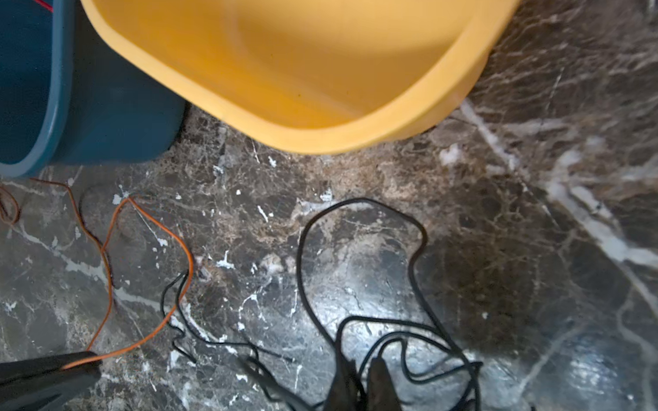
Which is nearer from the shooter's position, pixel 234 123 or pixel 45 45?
pixel 234 123

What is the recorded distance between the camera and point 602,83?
3.60 inches

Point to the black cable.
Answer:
(306, 239)

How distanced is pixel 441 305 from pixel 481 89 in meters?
0.085

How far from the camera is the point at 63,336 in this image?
291 millimetres

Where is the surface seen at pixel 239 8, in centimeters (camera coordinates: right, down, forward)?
(-4.5, -9.6, 16.1)

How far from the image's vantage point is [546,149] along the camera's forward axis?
10.1 centimetres

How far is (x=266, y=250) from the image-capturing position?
0.557 feet

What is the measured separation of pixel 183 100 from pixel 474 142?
162 mm

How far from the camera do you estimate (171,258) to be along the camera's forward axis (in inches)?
8.26

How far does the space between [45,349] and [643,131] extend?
0.457 metres

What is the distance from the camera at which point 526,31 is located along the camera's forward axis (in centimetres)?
10.2

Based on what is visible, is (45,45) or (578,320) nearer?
(578,320)

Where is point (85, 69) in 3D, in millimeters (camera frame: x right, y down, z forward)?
(-101, -54, 137)

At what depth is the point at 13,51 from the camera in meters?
0.230

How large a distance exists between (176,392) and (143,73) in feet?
0.631

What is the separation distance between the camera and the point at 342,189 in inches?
5.66

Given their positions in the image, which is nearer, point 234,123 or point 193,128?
point 234,123
